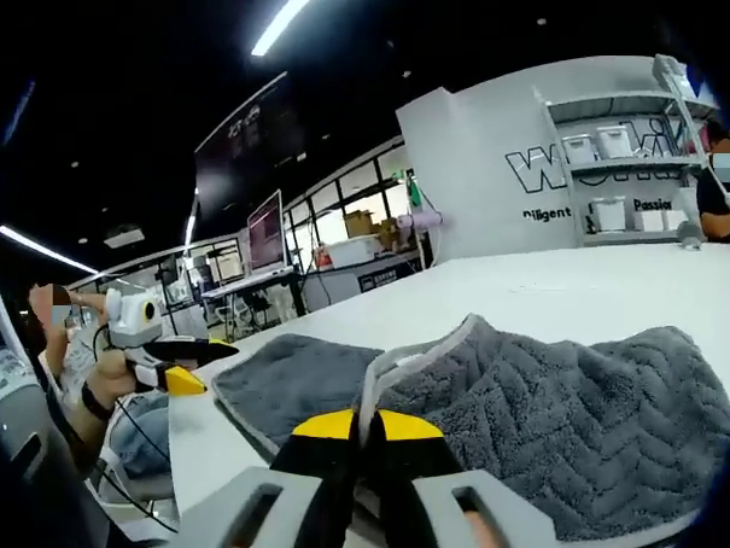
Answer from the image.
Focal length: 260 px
Which one is farther, camera-wise: point <497, 234> or point <541, 156>? Answer: point <497, 234>
Which one is farther, camera-wise: point <232, 260> or point <380, 232>? Answer: point <232, 260>
Which one is farther, camera-wise: point <354, 284> or point <436, 203>? Answer: point <436, 203>
I need to know if point <519, 164> is closer than 1 meter to the camera. Write 1 for yes and 0 for no. Answer: 0
Point <541, 156> from point <380, 232>, distance in m? Answer: 1.99 meters
